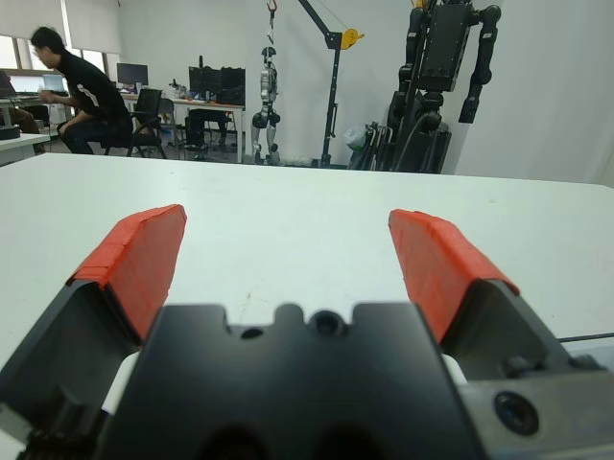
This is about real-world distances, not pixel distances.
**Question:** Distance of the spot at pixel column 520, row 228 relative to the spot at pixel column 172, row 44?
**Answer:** 4.86 meters

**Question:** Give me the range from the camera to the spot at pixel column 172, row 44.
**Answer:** 3.97 meters

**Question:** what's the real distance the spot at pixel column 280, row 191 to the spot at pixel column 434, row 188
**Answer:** 0.33 meters

